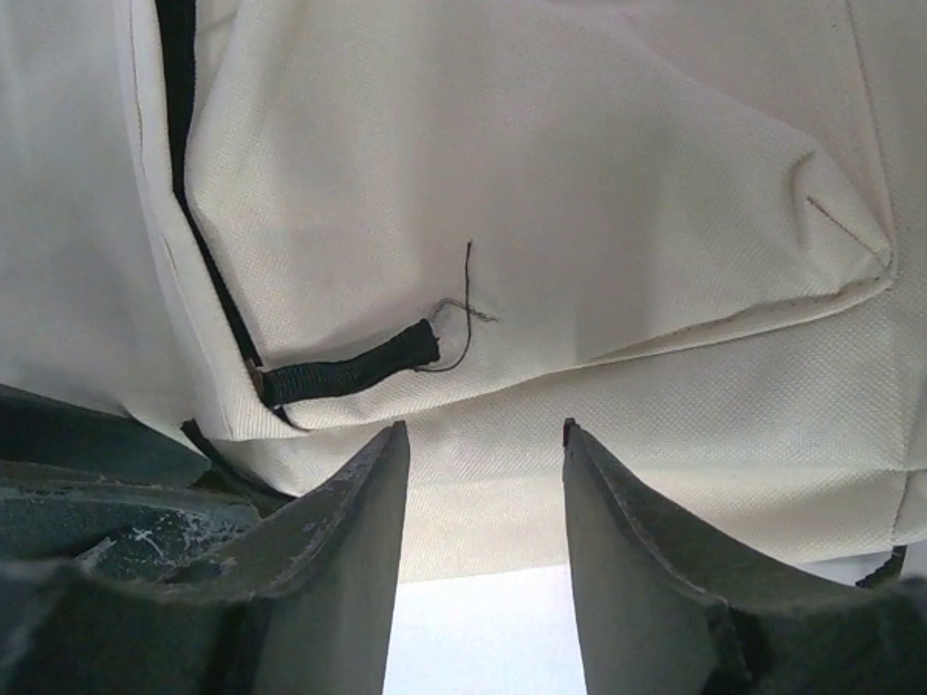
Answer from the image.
Q: Lateral offset direction of the bag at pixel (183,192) relative to the TCP: left or right?
A: Left.
Q: With 25 millimetres more along my pointing direction, would I still be short of the bag? (yes/no)
A: Yes.
